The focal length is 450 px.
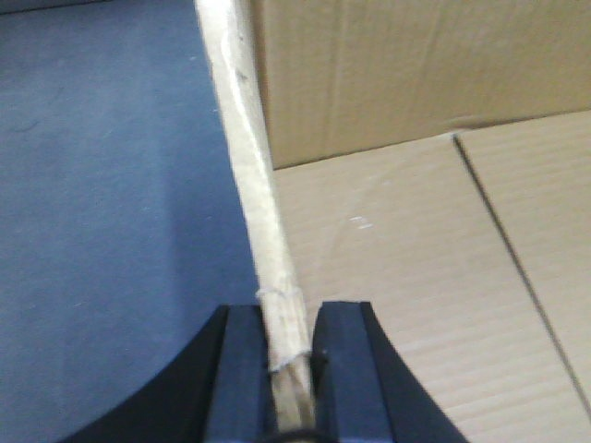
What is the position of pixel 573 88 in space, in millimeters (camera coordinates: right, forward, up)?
(200, 318, 79)

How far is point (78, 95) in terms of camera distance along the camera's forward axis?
23.01 inches

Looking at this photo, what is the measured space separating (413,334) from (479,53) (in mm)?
170

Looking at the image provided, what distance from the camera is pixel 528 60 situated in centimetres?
28.4

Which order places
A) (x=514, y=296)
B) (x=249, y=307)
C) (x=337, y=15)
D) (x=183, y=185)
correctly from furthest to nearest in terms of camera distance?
(x=183, y=185)
(x=514, y=296)
(x=337, y=15)
(x=249, y=307)

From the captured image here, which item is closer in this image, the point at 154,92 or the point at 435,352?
the point at 435,352

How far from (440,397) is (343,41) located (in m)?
0.196

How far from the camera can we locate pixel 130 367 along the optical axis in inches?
15.33

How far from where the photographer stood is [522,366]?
26.3 centimetres

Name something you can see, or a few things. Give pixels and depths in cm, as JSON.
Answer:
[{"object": "conveyor", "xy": [112, 185], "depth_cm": 50.2}, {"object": "carton", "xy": [416, 278], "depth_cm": 28.9}]

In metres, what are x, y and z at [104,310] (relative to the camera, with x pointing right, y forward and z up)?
(-0.165, 0.421, -0.100)

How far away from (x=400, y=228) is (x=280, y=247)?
0.222 metres

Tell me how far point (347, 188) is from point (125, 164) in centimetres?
30.0

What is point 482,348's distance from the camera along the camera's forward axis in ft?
0.880

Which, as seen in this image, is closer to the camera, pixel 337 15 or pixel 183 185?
pixel 337 15

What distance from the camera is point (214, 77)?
11.3 centimetres

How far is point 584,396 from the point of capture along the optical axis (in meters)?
0.254

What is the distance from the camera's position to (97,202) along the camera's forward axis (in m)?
0.489
